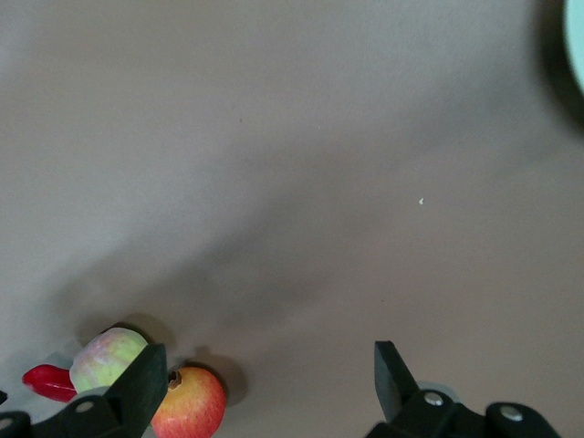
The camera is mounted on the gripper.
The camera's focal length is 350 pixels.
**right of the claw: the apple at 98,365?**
No.

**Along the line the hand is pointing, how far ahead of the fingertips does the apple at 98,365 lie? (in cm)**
The apple at 98,365 is 16.5cm ahead.

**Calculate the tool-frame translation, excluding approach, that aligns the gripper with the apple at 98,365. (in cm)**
Shift 17.7cm to the left and 10.0cm down.

